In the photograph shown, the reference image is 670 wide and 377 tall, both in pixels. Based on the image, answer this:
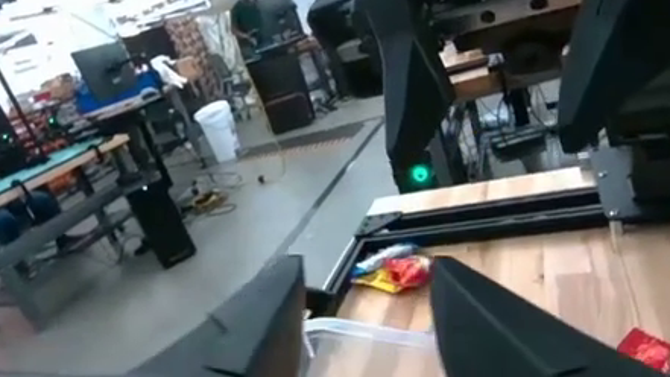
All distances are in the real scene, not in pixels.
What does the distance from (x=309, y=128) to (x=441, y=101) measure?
18.205 feet

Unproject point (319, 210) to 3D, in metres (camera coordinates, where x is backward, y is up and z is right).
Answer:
(-3.397, -0.152, -0.106)

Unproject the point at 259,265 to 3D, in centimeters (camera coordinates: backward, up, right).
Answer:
(-291.9, -45.6, -45.3)

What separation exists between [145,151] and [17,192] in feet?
4.117

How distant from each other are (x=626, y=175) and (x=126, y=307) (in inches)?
116.63

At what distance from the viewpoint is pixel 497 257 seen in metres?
0.590

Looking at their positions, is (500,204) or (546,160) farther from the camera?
(546,160)

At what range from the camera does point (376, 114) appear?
5.264 meters

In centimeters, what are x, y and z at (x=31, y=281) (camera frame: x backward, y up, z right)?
(-349.7, -67.7, -220.1)

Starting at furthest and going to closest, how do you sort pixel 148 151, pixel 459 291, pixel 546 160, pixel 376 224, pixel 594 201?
pixel 148 151, pixel 546 160, pixel 376 224, pixel 594 201, pixel 459 291

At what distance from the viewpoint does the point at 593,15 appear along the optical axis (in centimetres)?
14.6

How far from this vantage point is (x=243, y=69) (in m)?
5.562

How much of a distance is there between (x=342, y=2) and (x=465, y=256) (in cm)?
45.8

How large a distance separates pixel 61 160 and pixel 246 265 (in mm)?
1482

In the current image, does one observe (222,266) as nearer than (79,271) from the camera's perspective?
Yes

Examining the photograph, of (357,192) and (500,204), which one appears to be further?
(357,192)

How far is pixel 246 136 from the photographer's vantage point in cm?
579.0

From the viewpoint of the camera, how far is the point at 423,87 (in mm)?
181

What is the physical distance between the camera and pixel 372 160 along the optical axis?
158.28 inches

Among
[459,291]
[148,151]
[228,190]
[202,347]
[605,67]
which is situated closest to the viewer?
[202,347]

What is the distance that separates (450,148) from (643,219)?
5.009ft

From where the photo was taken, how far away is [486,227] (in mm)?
633

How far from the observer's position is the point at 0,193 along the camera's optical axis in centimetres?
282.2
